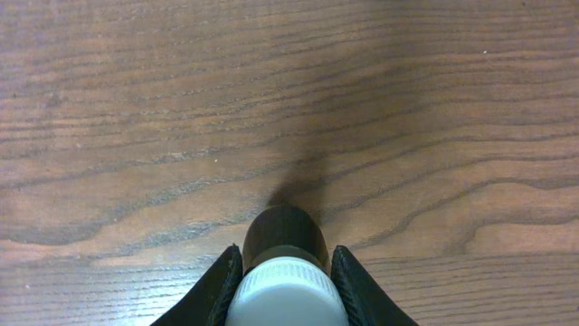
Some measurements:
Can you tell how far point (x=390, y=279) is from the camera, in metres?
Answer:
Around 0.173 m.
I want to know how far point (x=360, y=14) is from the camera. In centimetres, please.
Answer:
Around 18.7 cm.
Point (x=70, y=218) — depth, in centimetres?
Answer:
Around 17.7 cm.
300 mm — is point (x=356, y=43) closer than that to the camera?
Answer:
Yes.
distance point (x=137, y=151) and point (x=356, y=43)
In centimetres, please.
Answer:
Around 15.2 cm.
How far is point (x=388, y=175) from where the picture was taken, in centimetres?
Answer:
Around 17.9 cm.
